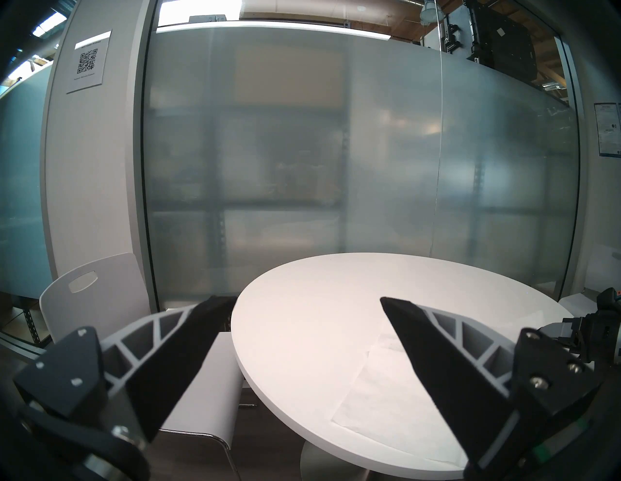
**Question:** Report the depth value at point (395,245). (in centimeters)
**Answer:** It's about 116 centimeters away.

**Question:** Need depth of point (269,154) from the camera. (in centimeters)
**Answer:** Roughly 101 centimeters.

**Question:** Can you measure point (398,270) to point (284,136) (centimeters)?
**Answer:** 72 centimeters

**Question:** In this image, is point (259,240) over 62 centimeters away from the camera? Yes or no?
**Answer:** yes

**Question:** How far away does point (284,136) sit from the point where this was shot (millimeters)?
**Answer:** Roughly 999 millimeters.

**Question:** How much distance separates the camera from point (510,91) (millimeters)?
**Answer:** 1046 millimeters, roughly.

